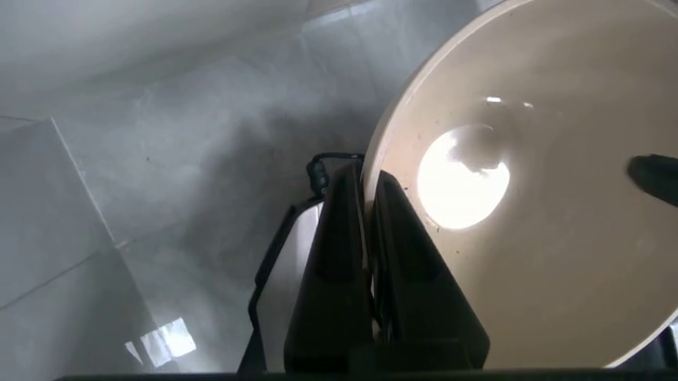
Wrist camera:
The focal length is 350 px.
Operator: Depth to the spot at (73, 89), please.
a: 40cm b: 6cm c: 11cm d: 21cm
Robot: a: 40cm
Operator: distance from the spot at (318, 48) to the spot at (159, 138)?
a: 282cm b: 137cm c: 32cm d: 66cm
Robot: c: 32cm
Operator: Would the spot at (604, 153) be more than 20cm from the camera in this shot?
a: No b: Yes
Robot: a: No
